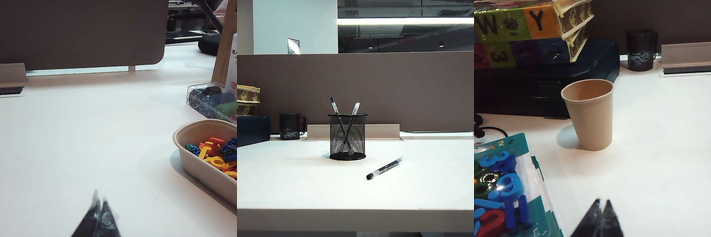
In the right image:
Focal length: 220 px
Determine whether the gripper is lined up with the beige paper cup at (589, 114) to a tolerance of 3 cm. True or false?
False.
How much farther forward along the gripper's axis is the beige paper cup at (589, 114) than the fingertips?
I'd say 21 cm.
